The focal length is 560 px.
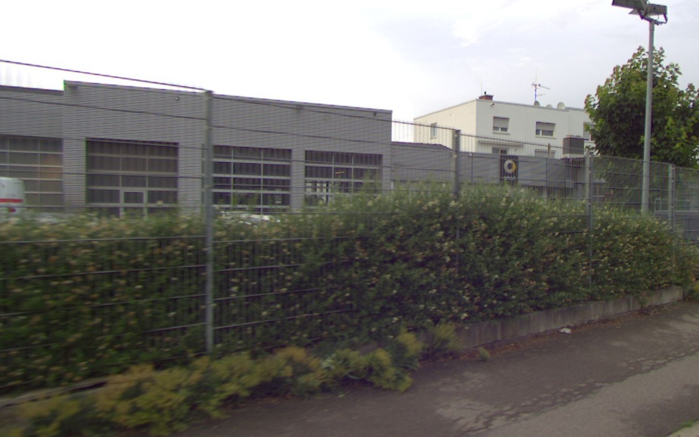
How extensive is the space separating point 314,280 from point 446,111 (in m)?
48.1

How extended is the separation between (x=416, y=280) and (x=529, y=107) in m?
46.1

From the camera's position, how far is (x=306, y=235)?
4623 mm

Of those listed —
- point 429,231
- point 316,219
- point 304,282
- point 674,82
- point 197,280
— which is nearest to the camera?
point 197,280

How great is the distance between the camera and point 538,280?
612cm

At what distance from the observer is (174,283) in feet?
13.0

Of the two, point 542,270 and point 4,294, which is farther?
point 542,270

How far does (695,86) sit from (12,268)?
44.0ft

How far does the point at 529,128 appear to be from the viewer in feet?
156

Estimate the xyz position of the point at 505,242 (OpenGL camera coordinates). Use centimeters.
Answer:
(169, -24, -588)

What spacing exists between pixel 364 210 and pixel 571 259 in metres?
3.06

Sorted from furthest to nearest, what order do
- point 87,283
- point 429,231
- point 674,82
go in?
point 674,82, point 429,231, point 87,283

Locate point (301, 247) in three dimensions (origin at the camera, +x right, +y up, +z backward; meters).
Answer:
(-0.38, -0.23, -4.58)

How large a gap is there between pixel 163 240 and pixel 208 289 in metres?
0.45

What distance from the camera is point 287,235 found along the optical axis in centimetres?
447

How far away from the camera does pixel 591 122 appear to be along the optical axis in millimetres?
13820

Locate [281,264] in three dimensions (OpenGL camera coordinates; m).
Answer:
(-0.53, -0.35, -4.46)

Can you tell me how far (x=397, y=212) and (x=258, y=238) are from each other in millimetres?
1306

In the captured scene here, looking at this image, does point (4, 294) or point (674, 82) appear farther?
point (674, 82)

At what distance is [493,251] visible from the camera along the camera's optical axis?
222 inches

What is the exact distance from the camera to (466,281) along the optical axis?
18.0ft

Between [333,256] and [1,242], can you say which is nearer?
[1,242]

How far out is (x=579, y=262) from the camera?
6.74 m
